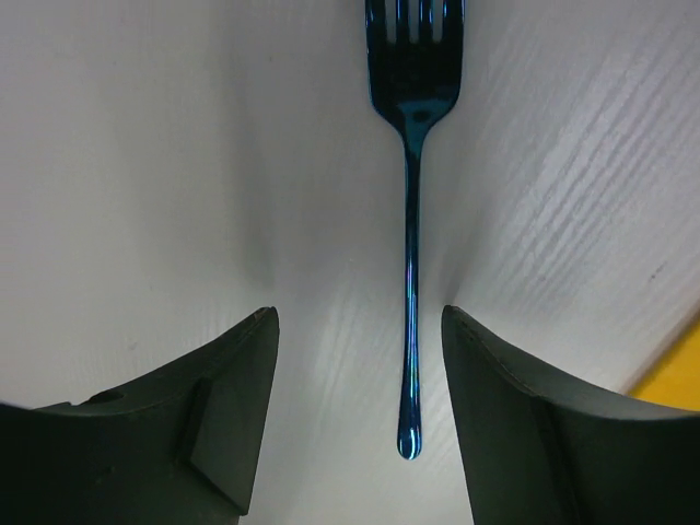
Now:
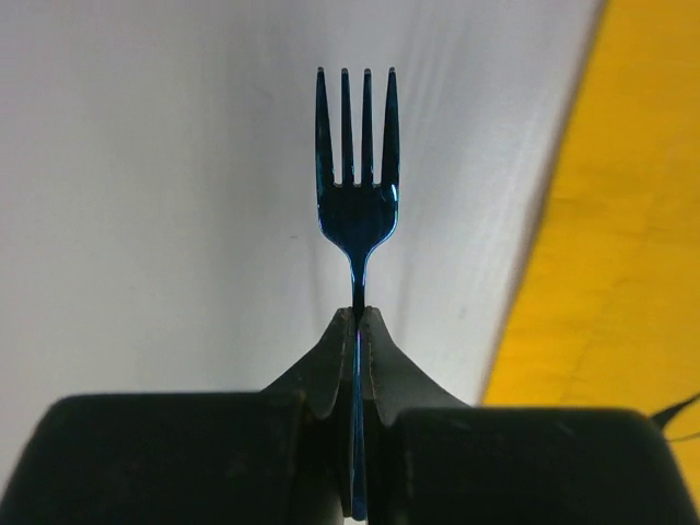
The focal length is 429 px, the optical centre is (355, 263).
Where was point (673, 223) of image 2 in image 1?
out of view
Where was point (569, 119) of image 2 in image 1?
out of view
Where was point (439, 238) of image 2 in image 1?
[673, 143]
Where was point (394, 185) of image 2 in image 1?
moved
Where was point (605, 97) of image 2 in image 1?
out of view
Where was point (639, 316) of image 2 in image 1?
out of view
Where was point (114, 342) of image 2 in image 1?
[152, 225]
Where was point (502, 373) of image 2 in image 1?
[676, 365]
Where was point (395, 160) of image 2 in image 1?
moved
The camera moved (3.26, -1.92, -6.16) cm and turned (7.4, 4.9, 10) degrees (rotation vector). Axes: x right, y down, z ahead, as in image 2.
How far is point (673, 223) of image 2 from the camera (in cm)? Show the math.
Match in image 1: out of view, so can't triangulate
Depth by eye ≈ 17.8 cm
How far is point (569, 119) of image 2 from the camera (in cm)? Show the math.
Match in image 1: out of view, so can't triangulate
Depth by eye ≈ 16.0 cm
